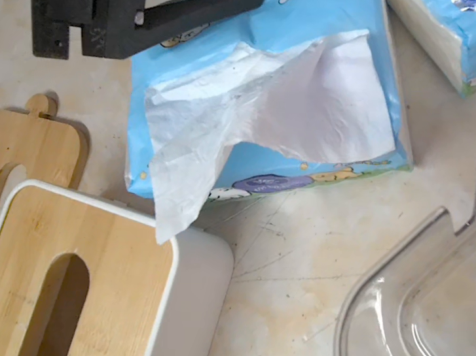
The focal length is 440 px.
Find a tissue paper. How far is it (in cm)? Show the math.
Pixel: (300, 100)
Edges: (149, 163), (375, 72)
Size in pixels = √((375 - 149)² + (163 - 72)²) = 244 px
True size ≈ 11.0 cm
Distance = focal length · true size / size in pixels = 440 · 11.0 / 244 = 19.8 cm
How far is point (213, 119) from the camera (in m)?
0.196
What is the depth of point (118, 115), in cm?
30.9
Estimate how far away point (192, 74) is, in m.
0.219
